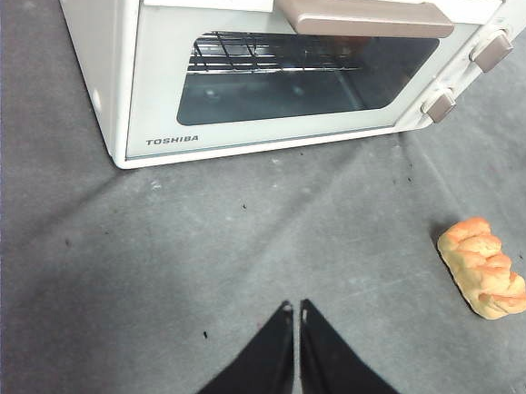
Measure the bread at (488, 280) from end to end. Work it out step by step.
Actual size ≈ 10.3 cm
Endpoints: (456, 224), (508, 314)
Size in the image = sqrt((508 - 456)^2 + (314 - 224)^2) = 104 px
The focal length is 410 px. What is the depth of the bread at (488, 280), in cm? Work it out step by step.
Distance = focal length * actual size / size in the image = 410 * 10.3 / 104 = 40.6 cm
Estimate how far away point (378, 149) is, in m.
0.506
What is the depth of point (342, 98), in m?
0.487
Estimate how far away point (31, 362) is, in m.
0.265
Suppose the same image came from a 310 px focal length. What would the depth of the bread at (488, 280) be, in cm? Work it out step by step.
Distance = focal length * actual size / size in the image = 310 * 10.3 / 104 = 30.7 cm
